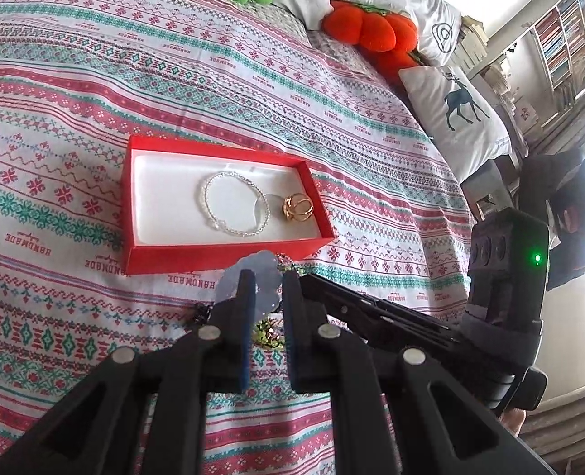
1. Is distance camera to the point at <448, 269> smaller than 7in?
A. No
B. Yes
A
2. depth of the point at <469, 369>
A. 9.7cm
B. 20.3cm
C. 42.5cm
A
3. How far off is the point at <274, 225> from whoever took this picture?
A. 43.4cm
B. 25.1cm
B
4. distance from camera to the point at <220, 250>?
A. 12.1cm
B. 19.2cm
B
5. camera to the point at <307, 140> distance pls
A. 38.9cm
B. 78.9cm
A
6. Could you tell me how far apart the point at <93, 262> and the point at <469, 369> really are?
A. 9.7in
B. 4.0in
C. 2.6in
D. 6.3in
A
